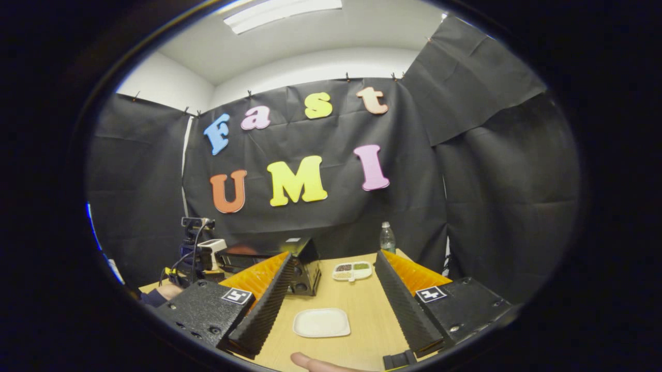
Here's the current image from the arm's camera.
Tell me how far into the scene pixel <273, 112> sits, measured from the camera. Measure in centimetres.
102.6 cm
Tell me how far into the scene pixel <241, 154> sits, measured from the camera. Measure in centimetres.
99.1 cm
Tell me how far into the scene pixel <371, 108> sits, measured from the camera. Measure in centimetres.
98.5 cm
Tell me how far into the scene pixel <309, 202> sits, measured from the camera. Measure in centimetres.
96.1 cm
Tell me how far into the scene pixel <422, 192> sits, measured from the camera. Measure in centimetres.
89.7 cm
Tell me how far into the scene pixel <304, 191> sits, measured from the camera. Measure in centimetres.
97.5 cm
